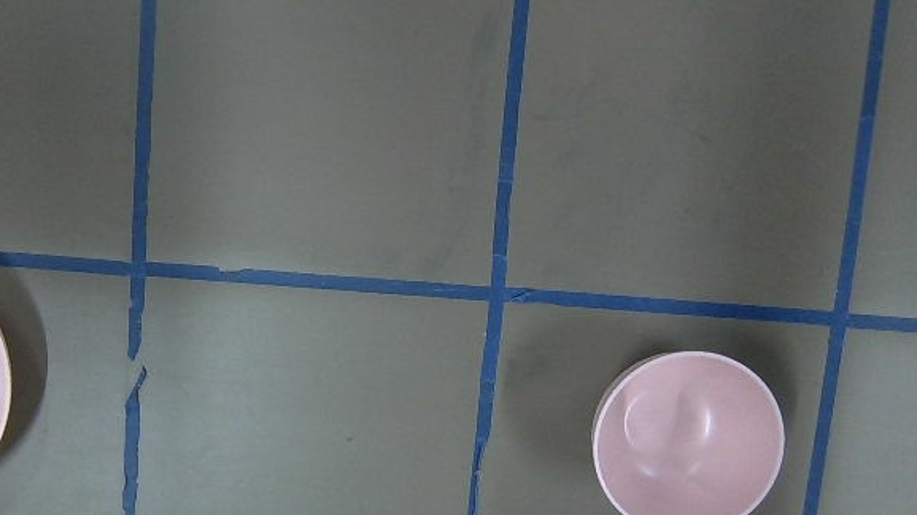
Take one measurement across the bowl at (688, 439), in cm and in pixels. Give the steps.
True size: about 12.1 cm
Edges: (593, 444), (784, 444)
Size in pixels = 784 - 593 = 191 px
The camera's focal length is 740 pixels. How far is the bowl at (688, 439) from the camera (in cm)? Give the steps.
Distance from the camera = focal length * true size / size in pixels = 740 * 12.1 / 191 = 46.9 cm
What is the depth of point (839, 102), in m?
0.49
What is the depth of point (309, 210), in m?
0.49
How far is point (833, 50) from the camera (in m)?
0.48
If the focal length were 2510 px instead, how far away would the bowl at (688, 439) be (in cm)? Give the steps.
Distance from the camera = focal length * true size / size in pixels = 2510 * 12.1 / 191 = 159.0 cm
